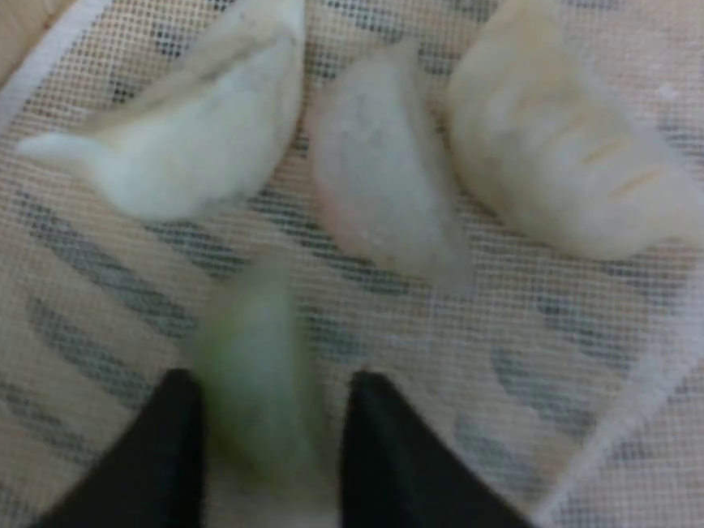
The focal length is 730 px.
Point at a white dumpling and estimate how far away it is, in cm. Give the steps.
Pixel: (199, 139)
Edges: (168, 72), (249, 196)
Apparent size = sqrt((249 - 168)**2 + (196 - 72)**2) = 148 px
Actual size ~ 2.5 cm
Depth = focal length * actual size / apparent size = 730 * 2.5 / 148 = 12.3 cm
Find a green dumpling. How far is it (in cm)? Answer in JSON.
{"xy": [252, 349], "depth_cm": 11.2}
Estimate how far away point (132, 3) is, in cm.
13.4
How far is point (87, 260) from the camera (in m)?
0.12
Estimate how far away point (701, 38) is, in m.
0.14
